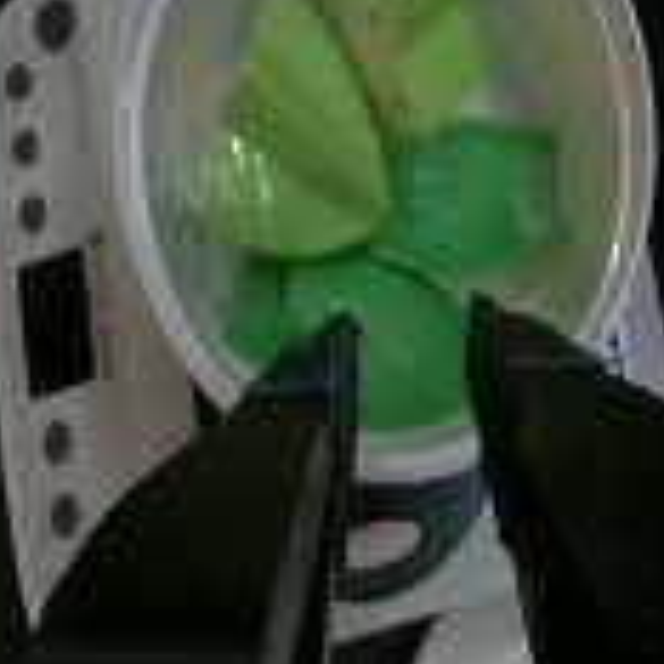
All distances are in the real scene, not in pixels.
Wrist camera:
As the crow flies, the point at column 456, row 144 to the point at column 99, row 400 is ten centimetres.
Looking at the point at column 439, row 275 and the point at column 8, row 252, what sits nearer the lens is the point at column 439, row 275.
The camera sees the point at column 99, row 383 at a depth of twenty-three centimetres.
